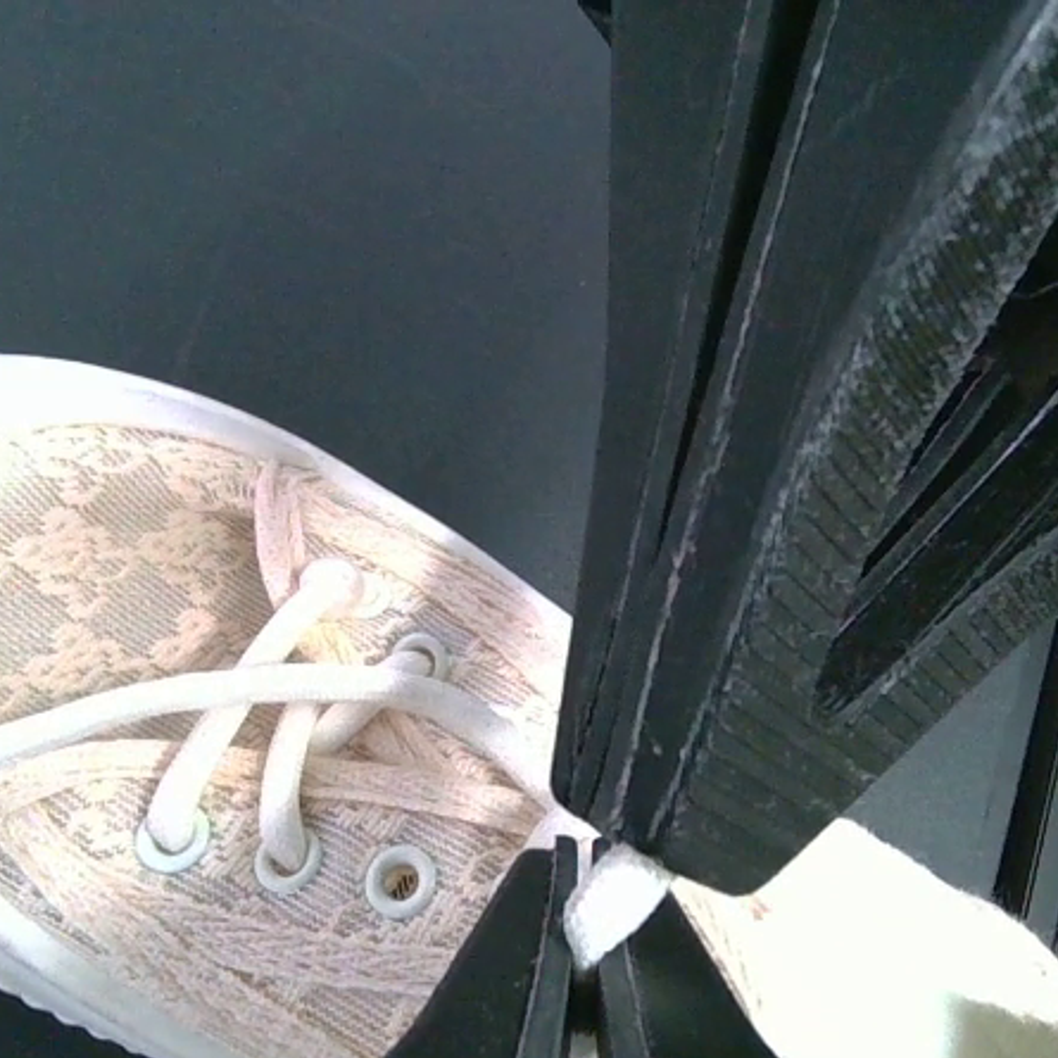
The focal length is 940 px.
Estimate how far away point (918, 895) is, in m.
0.133
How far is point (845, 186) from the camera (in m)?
0.054
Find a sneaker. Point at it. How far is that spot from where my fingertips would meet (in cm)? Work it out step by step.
Where the fingertips would meet: pixel (580, 901), depth ≈ 9.6 cm
Sneaker: pixel (231, 890), depth ≈ 11.7 cm
Ahead = object depth − fingertip depth = 11.7 − 9.6 = 2.1 cm
Right of the fingertips ≈ -4.4 cm
Down from the fingertips ≈ 0.6 cm
Straight-line distance = √(ahead² + right² + down²) = √(2.1² + (-4.4)² + 0.6²) = 4.9 cm
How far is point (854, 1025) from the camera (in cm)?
12.2
